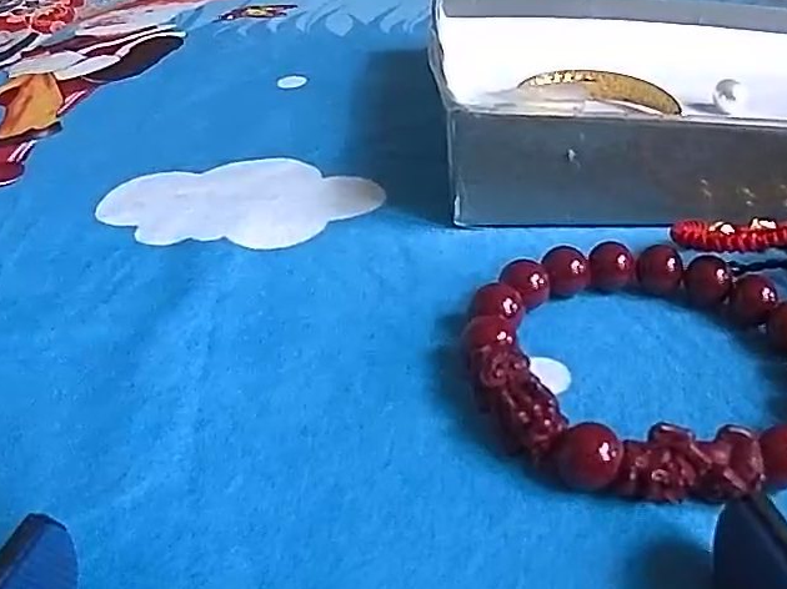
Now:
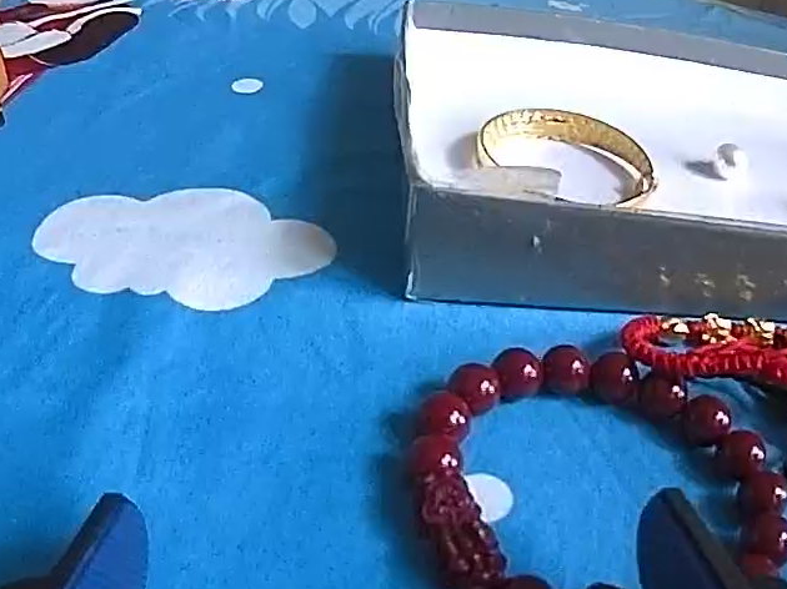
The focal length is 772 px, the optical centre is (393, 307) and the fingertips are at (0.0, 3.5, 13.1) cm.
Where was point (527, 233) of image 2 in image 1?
[564, 149]
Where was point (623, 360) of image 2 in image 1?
[668, 249]
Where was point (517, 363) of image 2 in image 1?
[565, 260]
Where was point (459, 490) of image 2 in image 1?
[515, 355]
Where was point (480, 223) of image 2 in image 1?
[519, 144]
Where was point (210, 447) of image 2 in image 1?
[272, 354]
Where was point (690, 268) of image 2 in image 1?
[730, 181]
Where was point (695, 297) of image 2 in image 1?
[737, 206]
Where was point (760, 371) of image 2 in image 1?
out of view
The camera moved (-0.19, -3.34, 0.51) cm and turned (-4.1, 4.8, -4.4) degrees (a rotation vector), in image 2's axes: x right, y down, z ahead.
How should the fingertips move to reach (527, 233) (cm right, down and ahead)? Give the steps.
Same point in image 1: (564, 149)
Lens distortion: small
With the camera's turn undone = (564, 149) rotated by (4.1, -4.8, 4.4) degrees = (513, 105)
Shift in y = 105 - 233 = -128 px
Pixels from centre = 105 - 307 = -202 px
Depth = (focal length · move down - pixels from centre · move ahead) / shift = (772 · (-3.34) - (-202) · 0.51) / (-128) = (-2578.48 - (-103.02)) / (-128) = -2475.46 / (-128) = 19.3 cm
Right of the camera = (x - centre x) · depth / focal length = (527 - 393) · 19.3 / 772 = 3.4 cm
Down from the camera = (y - centre y) · depth / focal length = (233 - 307) · 19.3 / 772 = -1.9 cm
Offset = (right, down, depth) - fingertips = (3.4, -1.9, 19.3) - (0.0, 3.5, 13.1) = (3.4, -5.4, 6.2) cm
If I closed now, would that point be between the fingertips? no
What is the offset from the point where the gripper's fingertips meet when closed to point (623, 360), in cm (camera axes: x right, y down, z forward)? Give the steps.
Same point in image 1: (668, 249)
Lens distortion: small
With the camera's turn undone = (668, 249) rotated by (4.1, -4.8, 4.4) degrees = (604, 214)
Shift in y = 214 - 360 = -146 px
Pixels from centre = 214 - 307 = -93 px
Depth = (focal length · move down - pixels from centre · move ahead) / shift = (772 · (-3.34) - (-93) · 0.51) / (-146) = (-2578.48 - (-47.43)) / (-146) = -2531.05 / (-146) = 17.3 cm
Right of the camera = (x - centre x) · depth / focal length = (623 - 393) · 17.3 / 772 = 5.2 cm
Down from the camera = (y - centre y) · depth / focal length = (360 - 307) · 17.3 / 772 = 1.2 cm
Offset = (right, down, depth) - fingertips = (5.2, 1.2, 17.3) - (0.0, 3.5, 13.1) = (5.2, -2.3, 4.2) cm
If I closed now, would that point be between the fingertips? no
